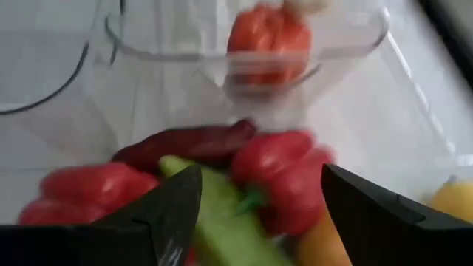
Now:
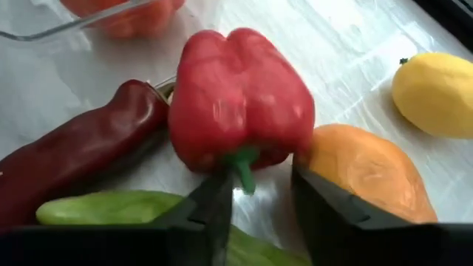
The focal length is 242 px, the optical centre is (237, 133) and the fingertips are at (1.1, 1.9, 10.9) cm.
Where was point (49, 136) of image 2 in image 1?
[190, 130]
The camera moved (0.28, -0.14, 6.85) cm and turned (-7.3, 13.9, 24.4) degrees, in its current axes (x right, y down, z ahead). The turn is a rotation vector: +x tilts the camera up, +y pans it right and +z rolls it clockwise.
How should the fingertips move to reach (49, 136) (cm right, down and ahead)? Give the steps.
In image 1: (190, 130)
Lens distortion: small
Corrected for the turn = (190, 130) rotated by (7.3, -13.9, -24.4) degrees = (123, 133)
Parallax in x = 123 − 49 = 74 px
Pixels from centre = 123 − 237 = -114 px
Depth = (focal length × move right − pixels from centre × move ahead) ÷ parallax = (242 × 0.28 − (-114) × 6.85) ÷ 74 = (67.76 − (-780.9)) ÷ 74 = 848.66 ÷ 74 = 11.5 cm
Right of the camera ≈ -9.1 cm
Down from the camera ≈ 0.1 cm
Offset = (right, down, depth) − fingertips = (-9.1, 0.1, 11.5) − (1.1, 1.9, 10.9) = (-10.2, -1.8, 0.6) cm
If I closed now, would that point be between the fingertips? no
